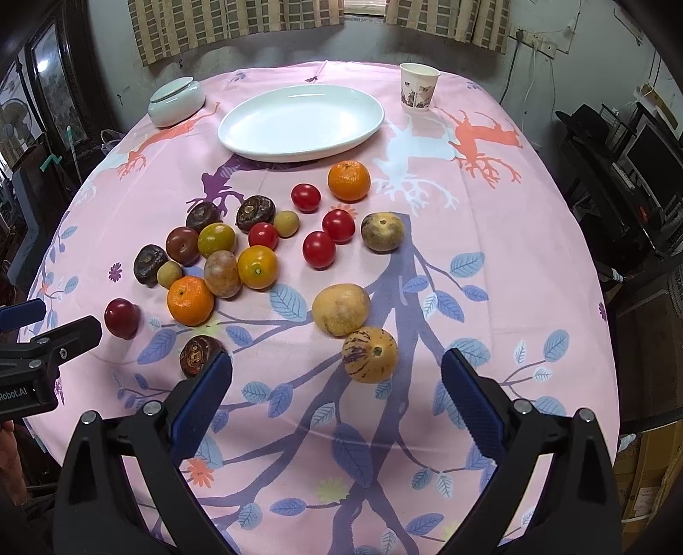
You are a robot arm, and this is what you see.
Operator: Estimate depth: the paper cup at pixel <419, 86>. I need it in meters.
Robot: 0.344
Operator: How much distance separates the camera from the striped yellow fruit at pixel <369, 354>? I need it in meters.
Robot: 0.175
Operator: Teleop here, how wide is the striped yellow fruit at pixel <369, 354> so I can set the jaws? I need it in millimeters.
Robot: 40
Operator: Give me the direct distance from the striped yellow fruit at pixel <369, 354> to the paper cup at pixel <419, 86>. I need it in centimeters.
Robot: 43.2
